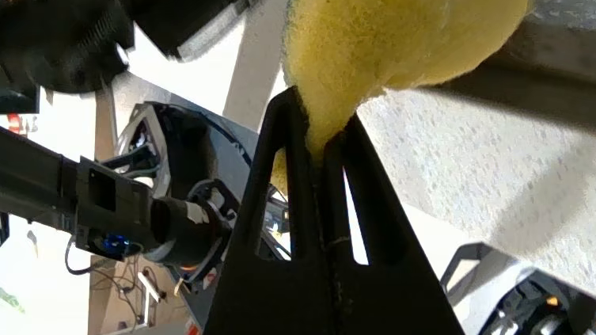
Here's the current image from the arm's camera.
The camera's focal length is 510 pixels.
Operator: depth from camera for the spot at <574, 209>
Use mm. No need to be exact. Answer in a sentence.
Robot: Its depth is about 345 mm.
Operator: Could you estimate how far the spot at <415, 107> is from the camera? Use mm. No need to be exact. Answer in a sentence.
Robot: That's 430 mm.
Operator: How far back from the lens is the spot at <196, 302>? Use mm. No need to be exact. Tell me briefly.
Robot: Estimated at 677 mm.
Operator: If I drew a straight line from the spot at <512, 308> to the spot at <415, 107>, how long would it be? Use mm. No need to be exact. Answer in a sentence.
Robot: I'd say 793 mm.
